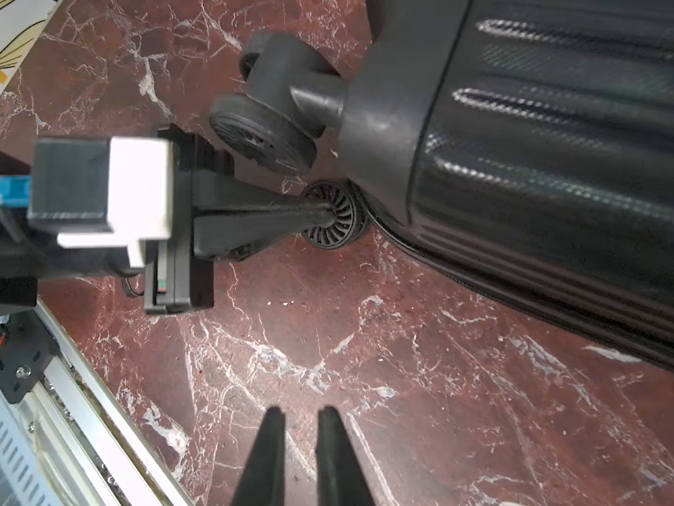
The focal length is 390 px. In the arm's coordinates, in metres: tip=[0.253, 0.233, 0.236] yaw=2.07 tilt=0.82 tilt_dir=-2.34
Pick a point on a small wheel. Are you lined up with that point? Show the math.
Small wheel: pixel (343, 231)
Spot straight below the gripper: (387, 366)
Gap right in the image ~ -0.028 m
Gap up in the image ~ 0.099 m
Image right, in the arm's axes = (cos(yaw), sin(yaw)) = (cos(2.07), sin(2.07)) = (-0.479, 0.878)
Image up, in the arm's axes = (-sin(yaw), cos(yaw)) = (-0.878, -0.479)
Move = gap right * image right + gap up * image up = -0.028 * (-0.479, 0.878) + 0.099 * (-0.878, -0.479) = (-0.074, -0.072) m
Goal = tip + move = (0.253, 0.233) + (-0.074, -0.072) = (0.179, 0.161) m
Length of the move = sqrt((-0.074)**2 + (-0.072)**2) = 0.103 m
Lined up (within 0.02 m)? 0.103 >= 0.02, so no
